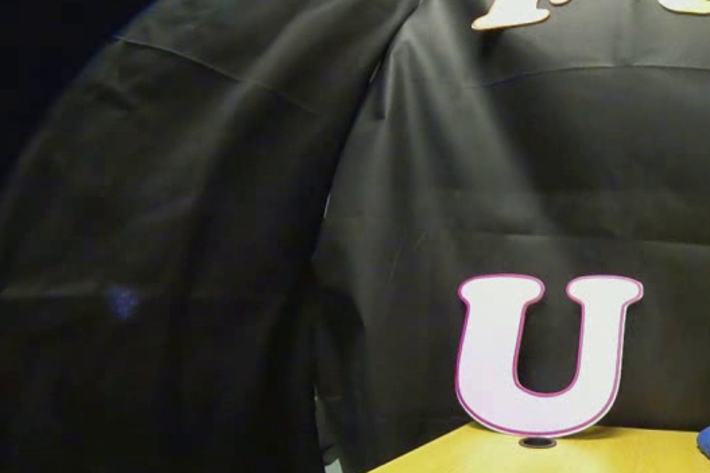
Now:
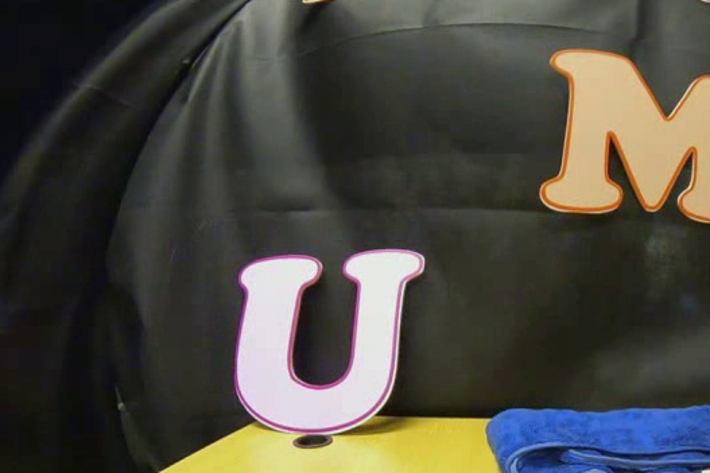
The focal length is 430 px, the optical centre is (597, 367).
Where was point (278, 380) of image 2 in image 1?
[502, 387]
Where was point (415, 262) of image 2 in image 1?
[635, 288]
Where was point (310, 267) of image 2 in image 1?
[533, 287]
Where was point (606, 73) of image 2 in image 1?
out of view
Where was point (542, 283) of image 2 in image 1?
out of view
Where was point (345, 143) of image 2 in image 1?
[559, 175]
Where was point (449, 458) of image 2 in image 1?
[665, 463]
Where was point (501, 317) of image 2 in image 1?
out of view
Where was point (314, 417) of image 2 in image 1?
[539, 421]
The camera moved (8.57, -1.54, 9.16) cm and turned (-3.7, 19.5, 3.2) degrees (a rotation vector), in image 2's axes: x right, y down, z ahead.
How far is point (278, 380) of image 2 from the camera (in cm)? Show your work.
Same point in image 1: (502, 387)
Lens distortion: too large to triangulate
Depth by eye ~ 49.9 cm
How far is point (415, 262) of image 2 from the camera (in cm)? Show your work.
Same point in image 1: (635, 288)
Lens distortion: too large to triangulate
Depth by eye ~ 57.9 cm
